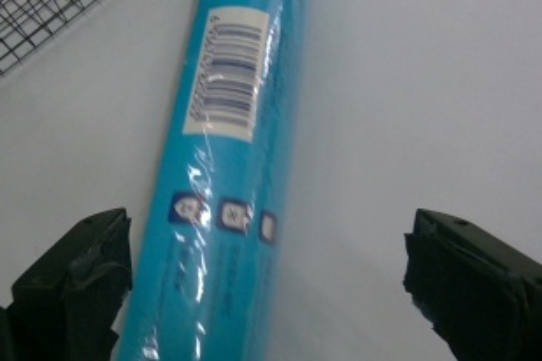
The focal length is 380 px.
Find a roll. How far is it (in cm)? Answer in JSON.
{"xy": [216, 228], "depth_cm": 12.8}
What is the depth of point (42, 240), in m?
0.196
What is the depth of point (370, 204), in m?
0.183
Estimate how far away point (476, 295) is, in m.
0.073
